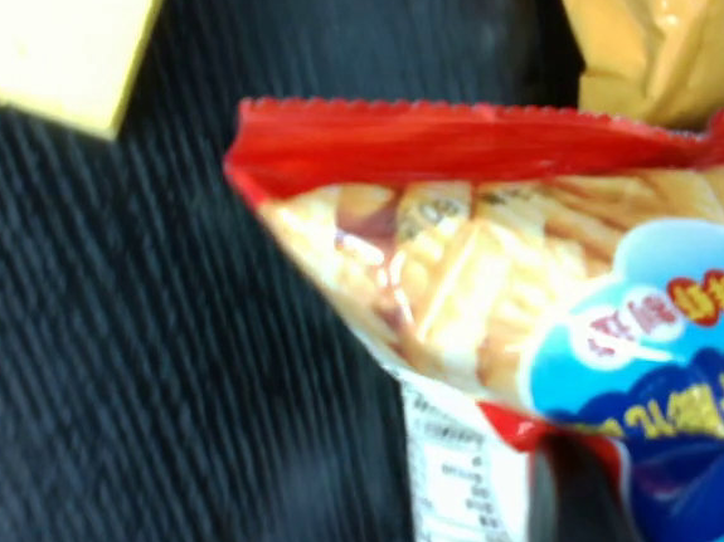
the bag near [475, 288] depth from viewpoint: 0.102 m
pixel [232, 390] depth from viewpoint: 0.156 m
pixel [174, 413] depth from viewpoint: 0.153 m
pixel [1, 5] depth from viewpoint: 0.115 m
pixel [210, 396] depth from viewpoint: 0.155 m
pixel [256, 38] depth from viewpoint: 0.149 m
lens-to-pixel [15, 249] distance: 0.140 m
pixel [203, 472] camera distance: 0.157 m
